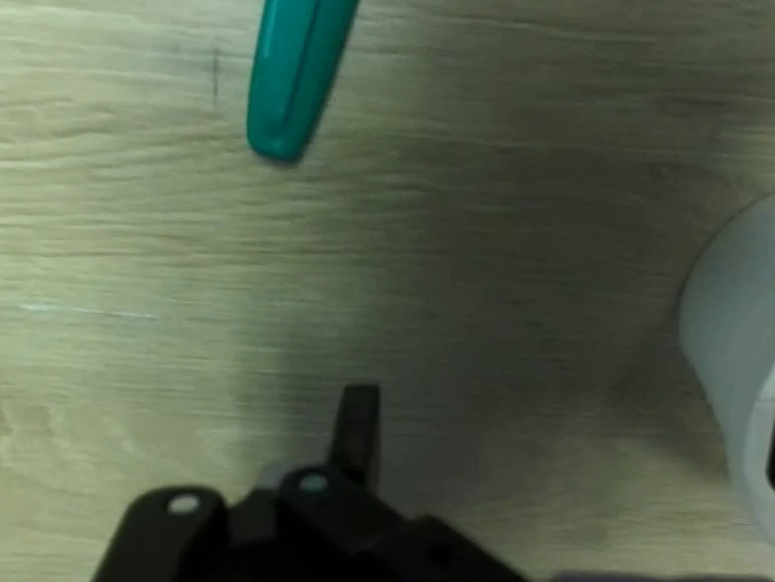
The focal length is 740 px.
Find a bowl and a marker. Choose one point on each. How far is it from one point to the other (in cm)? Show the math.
Bowl: at (754, 307), depth ≈ 19.8 cm
Marker: at (299, 71), depth ≈ 19.9 cm
Gap across the image ≈ 13.8 cm
Depth gap = 19.9 − 19.8 = 0.1 cm
Straight-line distance = √(gap across the image² + depth gap²) = √(13.8² + 0.1²) = 13.8 cm
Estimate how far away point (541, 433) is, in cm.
27.3
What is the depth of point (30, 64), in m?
0.203
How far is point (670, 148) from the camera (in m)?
0.229
